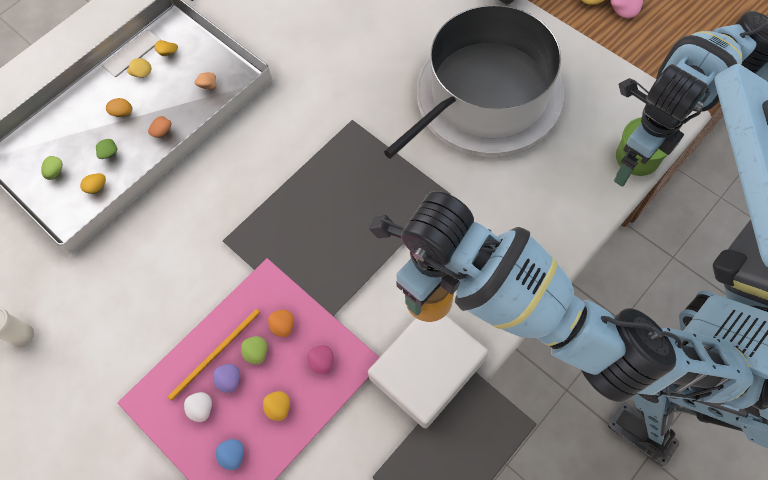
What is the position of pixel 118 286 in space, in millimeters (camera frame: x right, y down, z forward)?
(-604, 106, 1566)

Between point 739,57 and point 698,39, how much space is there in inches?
3.19

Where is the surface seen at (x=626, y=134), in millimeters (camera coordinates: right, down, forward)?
(555, -241, 1575)

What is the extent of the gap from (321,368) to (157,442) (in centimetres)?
36.6

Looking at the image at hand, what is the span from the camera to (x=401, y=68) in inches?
70.16

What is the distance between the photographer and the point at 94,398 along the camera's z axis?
1463 millimetres

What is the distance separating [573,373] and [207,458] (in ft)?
4.060

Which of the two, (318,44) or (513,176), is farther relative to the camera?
(318,44)

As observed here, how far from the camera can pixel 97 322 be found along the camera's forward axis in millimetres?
1533

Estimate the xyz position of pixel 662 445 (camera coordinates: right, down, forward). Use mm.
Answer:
(803, 592, 1985)

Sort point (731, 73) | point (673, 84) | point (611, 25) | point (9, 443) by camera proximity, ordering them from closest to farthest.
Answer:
point (731, 73) < point (673, 84) < point (9, 443) < point (611, 25)

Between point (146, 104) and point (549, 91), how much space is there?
3.296ft

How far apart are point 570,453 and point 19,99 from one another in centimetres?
184.2

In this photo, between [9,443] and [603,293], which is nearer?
[9,443]

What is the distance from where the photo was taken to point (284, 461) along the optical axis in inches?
54.50

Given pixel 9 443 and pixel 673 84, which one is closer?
pixel 673 84

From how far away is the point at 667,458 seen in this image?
6.692ft

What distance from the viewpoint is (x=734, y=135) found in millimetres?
961

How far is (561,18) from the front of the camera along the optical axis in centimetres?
182.6

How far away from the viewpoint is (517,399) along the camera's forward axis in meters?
2.153

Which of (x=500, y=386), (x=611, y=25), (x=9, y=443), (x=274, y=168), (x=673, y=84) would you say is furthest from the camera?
(x=500, y=386)

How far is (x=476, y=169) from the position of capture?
1650 millimetres

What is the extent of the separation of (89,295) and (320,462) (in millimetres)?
651
